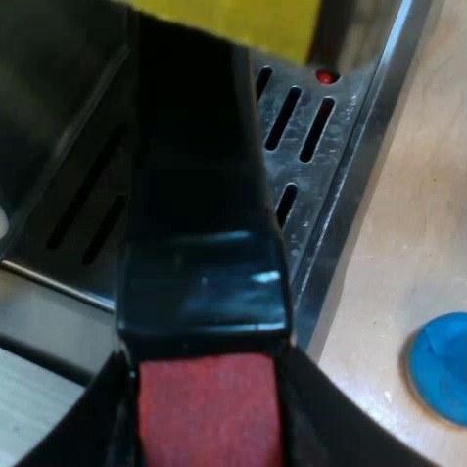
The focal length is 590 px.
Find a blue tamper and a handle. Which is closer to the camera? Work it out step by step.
Blue tamper: at (450, 369), depth ~ 25.1 cm
Handle: at (203, 243), depth ~ 8.6 cm
Compare the depths: 8.6 < 25.1
Answer: handle
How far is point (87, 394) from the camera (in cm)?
9.2
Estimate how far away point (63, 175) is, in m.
0.246
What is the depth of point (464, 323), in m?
0.262
